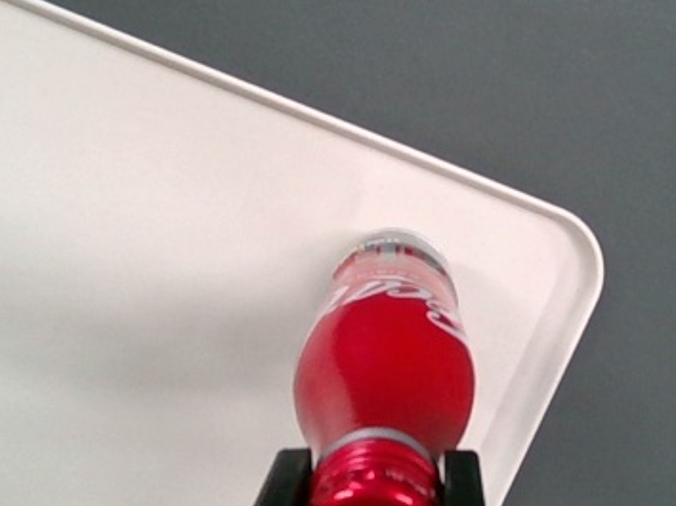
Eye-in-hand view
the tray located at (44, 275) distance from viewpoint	339 mm.
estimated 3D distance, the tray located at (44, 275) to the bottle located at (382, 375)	216 mm.
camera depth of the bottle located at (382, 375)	175 mm.
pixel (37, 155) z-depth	326 mm.
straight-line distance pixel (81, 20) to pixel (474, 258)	198 mm.
